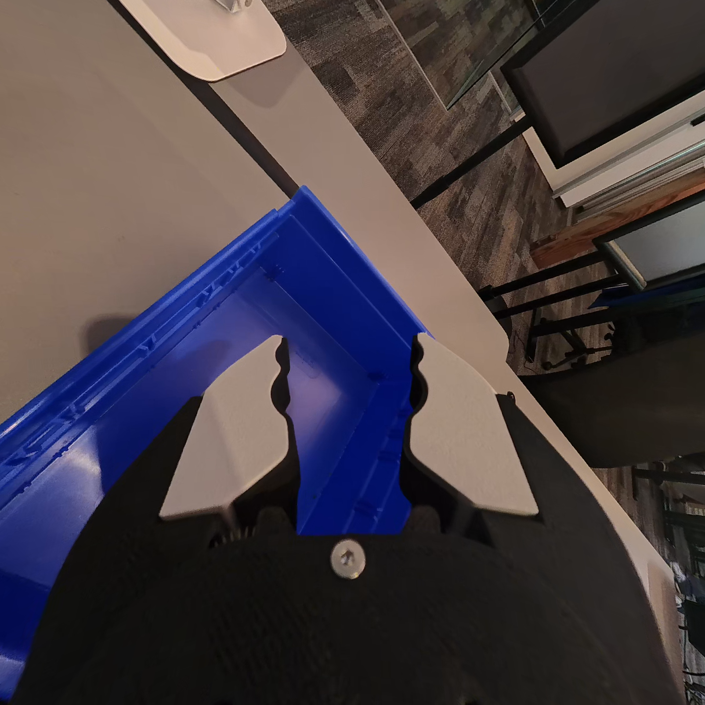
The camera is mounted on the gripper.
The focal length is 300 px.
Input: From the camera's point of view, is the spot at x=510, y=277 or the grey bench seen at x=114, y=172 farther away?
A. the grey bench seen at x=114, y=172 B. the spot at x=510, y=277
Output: B.
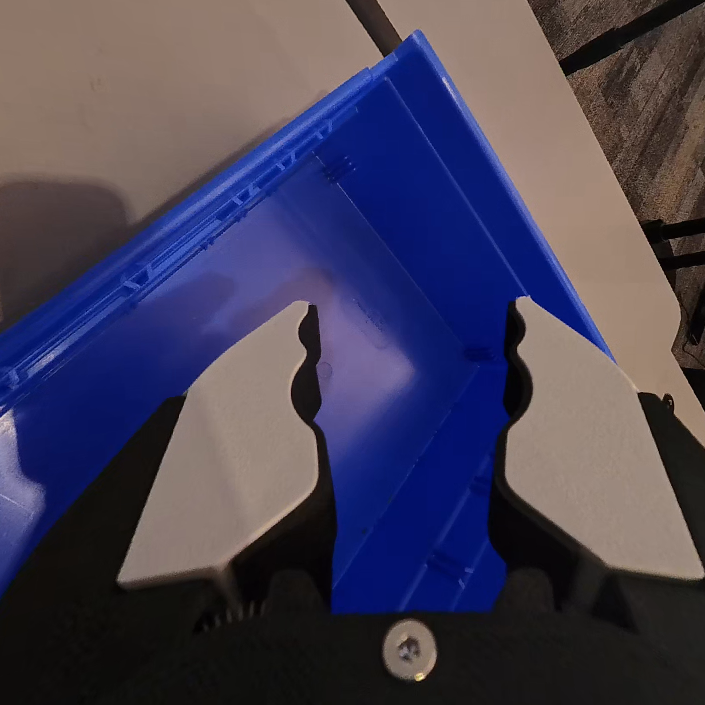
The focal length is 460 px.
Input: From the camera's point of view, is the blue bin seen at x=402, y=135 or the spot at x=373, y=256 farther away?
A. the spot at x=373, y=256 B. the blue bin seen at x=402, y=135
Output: A.
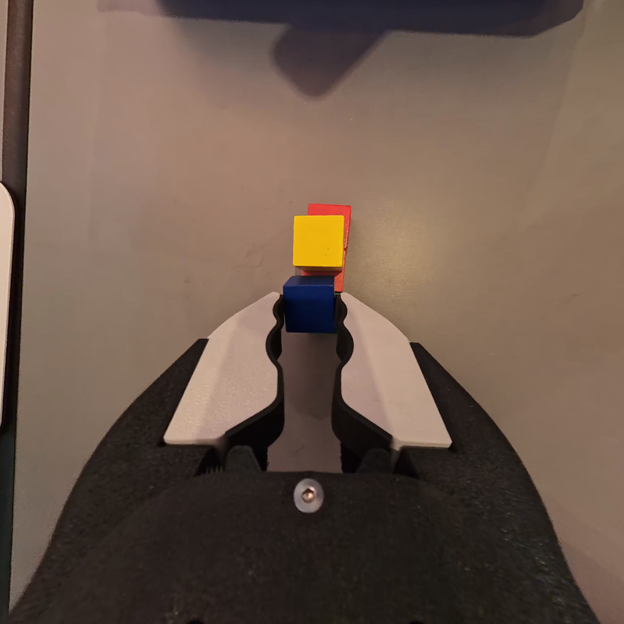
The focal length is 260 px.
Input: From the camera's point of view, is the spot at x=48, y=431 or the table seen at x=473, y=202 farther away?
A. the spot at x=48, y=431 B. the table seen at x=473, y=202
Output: A.
